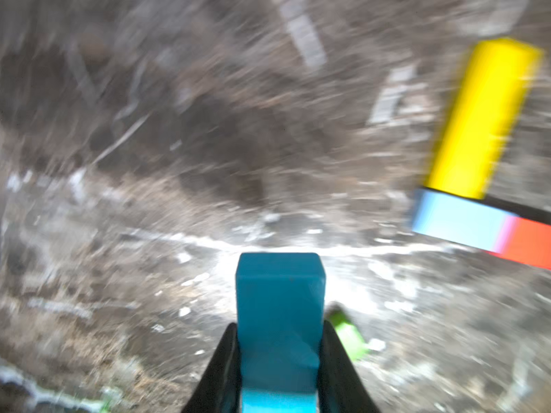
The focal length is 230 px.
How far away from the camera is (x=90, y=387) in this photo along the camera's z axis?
7.56 inches

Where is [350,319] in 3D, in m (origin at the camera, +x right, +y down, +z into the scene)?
(0.058, 0.083, 0.185)

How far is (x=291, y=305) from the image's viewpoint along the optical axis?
7.4 cm

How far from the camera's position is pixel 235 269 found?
0.18m

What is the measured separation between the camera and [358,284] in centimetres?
18.3

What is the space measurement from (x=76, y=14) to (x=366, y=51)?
0.18 meters

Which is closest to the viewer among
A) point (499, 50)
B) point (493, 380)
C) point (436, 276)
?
point (499, 50)

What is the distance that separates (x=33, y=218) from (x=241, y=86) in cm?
17.0

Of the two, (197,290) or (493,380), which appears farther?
(493,380)

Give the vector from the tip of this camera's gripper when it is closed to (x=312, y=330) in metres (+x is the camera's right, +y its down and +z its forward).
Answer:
(0.013, -0.010, -0.020)

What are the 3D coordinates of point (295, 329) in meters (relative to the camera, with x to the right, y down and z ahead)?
(0.007, 0.037, 0.077)

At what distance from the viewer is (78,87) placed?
14.7 cm

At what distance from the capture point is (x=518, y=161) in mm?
169

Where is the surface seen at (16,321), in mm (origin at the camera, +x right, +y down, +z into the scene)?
(-199, 83, 178)

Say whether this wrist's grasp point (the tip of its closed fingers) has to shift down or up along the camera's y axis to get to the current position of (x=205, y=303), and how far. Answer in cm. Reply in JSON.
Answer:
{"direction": "down", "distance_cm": 2.2}

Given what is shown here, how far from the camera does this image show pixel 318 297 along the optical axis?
0.240 feet

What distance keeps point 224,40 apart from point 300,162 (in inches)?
3.44

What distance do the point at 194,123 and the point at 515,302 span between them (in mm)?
283

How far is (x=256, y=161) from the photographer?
0.16 m

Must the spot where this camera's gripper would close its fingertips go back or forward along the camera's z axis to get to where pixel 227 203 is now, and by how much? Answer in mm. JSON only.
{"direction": "forward", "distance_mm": 70}

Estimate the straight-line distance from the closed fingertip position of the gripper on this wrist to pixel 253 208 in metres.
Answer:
0.09

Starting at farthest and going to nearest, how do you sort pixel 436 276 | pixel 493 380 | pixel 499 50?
pixel 493 380, pixel 436 276, pixel 499 50

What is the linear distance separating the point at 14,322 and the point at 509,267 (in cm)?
38.7

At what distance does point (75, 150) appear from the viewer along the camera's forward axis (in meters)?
0.15

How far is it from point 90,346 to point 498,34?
0.36 m

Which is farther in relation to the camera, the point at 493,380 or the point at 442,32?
the point at 493,380
